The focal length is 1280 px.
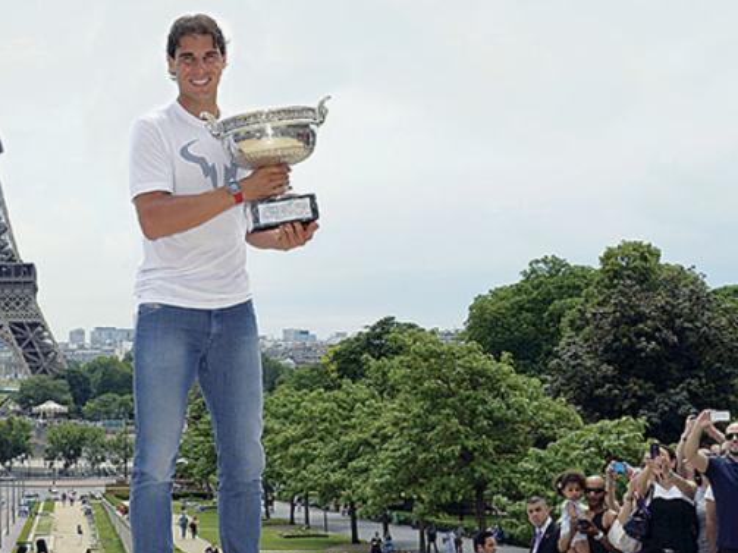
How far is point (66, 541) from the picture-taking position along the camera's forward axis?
44617 millimetres

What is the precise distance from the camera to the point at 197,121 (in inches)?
178

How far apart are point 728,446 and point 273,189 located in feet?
19.8

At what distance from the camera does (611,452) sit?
29680mm

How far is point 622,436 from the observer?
98.1ft

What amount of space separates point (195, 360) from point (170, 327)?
17 cm

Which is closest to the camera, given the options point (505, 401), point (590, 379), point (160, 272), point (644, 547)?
point (160, 272)

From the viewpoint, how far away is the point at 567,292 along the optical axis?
6815 centimetres

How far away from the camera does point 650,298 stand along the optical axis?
138 feet

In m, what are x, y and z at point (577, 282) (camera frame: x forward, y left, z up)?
(67.90, -10.84, -0.26)

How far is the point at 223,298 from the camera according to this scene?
4486 mm

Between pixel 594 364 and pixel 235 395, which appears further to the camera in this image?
pixel 594 364

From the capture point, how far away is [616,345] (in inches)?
1629

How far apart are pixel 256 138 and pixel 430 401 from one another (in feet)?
92.6

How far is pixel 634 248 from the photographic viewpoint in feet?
171

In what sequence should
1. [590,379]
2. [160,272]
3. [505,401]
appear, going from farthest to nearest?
[590,379], [505,401], [160,272]

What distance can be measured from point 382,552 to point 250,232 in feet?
98.9

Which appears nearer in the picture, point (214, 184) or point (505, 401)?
point (214, 184)

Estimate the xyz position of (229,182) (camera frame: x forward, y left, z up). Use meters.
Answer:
(4.47, 0.49, 0.33)

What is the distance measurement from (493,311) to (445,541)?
33.1 meters

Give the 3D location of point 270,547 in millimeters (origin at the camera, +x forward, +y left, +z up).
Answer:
(38582, 2961, -8070)

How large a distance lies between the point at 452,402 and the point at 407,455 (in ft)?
5.64

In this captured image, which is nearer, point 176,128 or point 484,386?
point 176,128
